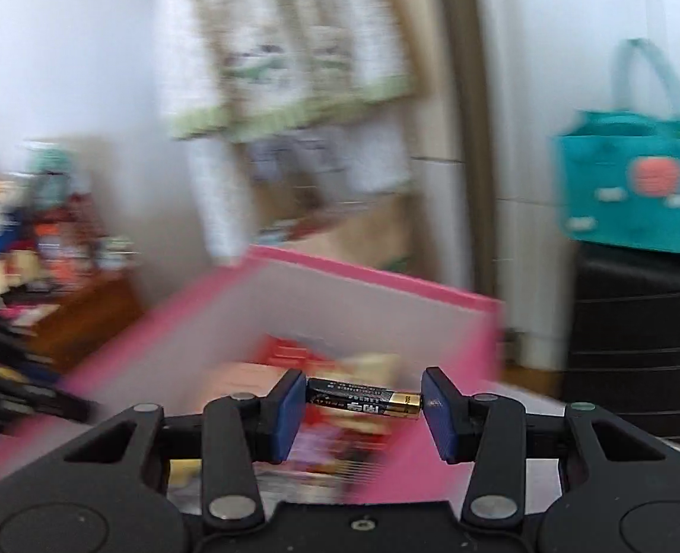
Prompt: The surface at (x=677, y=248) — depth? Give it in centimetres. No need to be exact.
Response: 59 centimetres, roughly.

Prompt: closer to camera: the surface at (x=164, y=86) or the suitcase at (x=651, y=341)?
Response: The suitcase at (x=651, y=341) is closest.

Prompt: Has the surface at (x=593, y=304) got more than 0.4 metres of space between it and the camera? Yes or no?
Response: yes

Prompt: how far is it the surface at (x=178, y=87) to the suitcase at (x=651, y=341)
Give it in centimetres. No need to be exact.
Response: approx 102 centimetres

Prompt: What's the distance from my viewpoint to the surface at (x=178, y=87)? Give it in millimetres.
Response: Somewhere near 782 millimetres.

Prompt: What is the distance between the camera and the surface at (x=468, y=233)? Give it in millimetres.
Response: It's roughly 1216 millimetres from the lens.

